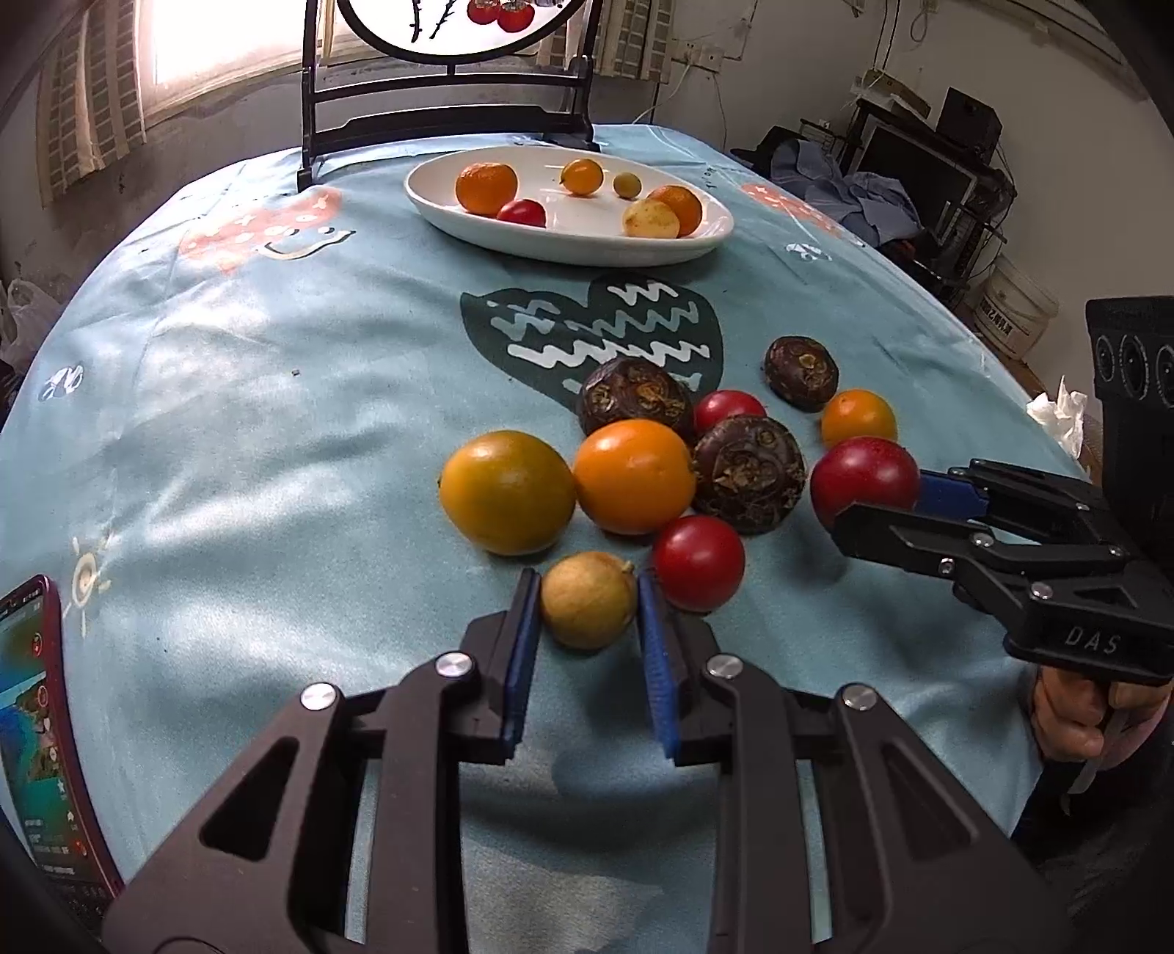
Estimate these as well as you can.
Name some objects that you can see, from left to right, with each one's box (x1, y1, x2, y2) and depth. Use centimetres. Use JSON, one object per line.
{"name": "black framed stand", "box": [297, 0, 602, 192], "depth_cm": 47.6}
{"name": "white oval plate", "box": [405, 145, 734, 267], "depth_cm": 29.8}
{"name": "dark brown water chestnut", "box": [576, 357, 693, 441], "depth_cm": 16.8}
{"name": "dark brown water chestnut", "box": [693, 415, 806, 534], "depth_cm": 14.6}
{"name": "dark brown water chestnut", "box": [764, 336, 839, 411], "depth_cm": 21.0}

